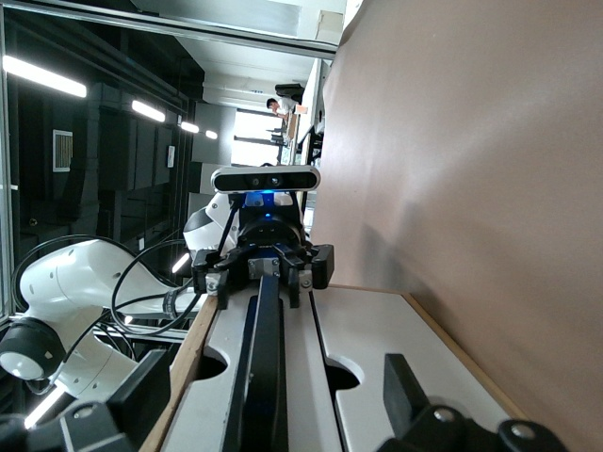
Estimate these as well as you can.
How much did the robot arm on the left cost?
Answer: Can't tell from the photo
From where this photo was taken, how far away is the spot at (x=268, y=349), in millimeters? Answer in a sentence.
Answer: The camera is separated from the spot at (x=268, y=349) by 174mm.
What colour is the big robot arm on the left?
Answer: White with black parts
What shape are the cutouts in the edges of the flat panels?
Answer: Rounded, like half circles
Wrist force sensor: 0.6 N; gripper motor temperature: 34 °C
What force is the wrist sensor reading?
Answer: The wrist force sensor reads 0.6 N.
